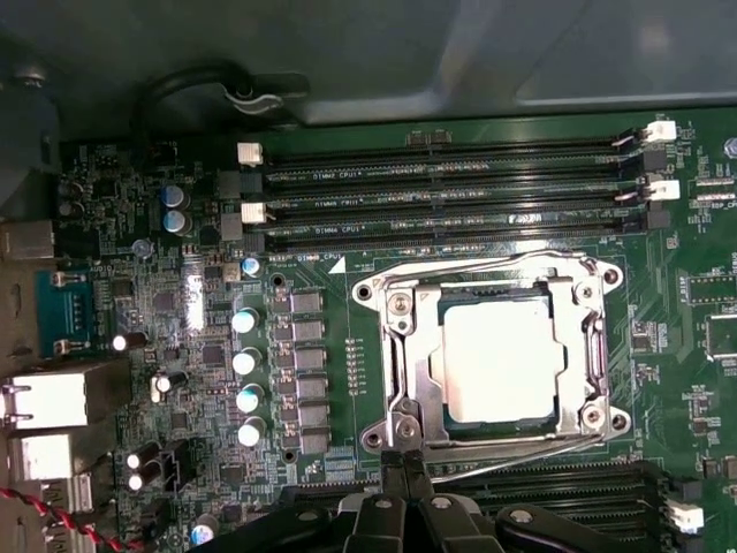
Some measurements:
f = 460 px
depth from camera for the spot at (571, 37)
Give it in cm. 12.1
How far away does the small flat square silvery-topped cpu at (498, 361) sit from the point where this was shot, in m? 0.164
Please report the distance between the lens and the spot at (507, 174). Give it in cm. 17.0
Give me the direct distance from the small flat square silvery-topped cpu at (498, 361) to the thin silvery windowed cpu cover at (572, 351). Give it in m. 0.028
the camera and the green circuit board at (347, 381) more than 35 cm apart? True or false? false
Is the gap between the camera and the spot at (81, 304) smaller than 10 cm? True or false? false
